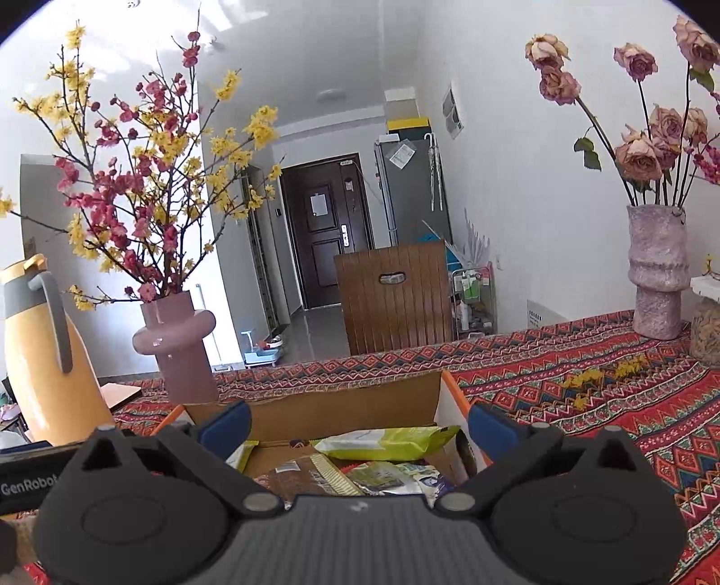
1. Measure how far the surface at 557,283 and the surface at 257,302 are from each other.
Straight line: 289.6 cm.
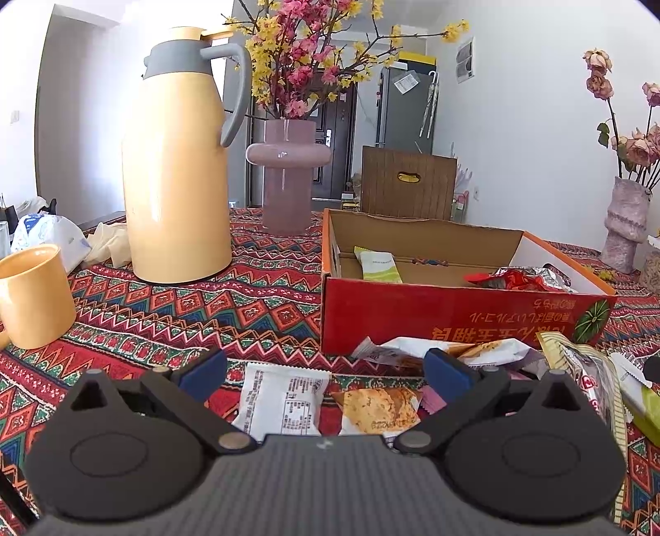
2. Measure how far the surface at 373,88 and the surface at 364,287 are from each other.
Straight line: 454.0 cm.
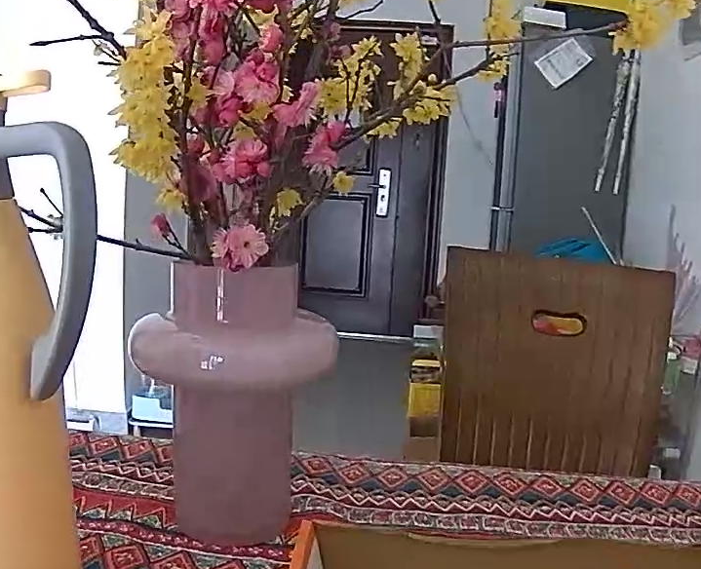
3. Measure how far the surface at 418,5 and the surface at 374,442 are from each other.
Straight line: 286.8 cm.
